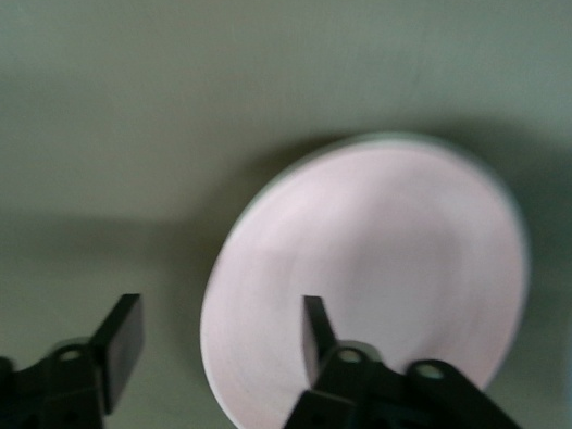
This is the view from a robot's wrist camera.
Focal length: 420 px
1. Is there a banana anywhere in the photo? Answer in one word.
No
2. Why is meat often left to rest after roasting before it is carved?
Resting lets the juices redistribute so the meat stays moist when it is cut.
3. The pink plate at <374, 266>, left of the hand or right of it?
right
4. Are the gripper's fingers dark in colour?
Yes, they are black.
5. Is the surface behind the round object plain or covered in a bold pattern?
Plain
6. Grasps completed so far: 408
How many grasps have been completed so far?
408 grasps
